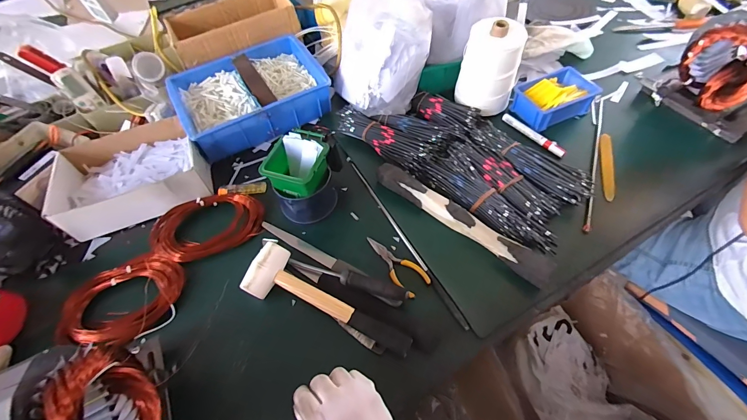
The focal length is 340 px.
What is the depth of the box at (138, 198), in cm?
64.9
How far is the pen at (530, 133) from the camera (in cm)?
67.5
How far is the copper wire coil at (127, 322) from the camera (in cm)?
53.6
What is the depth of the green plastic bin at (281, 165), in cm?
54.9
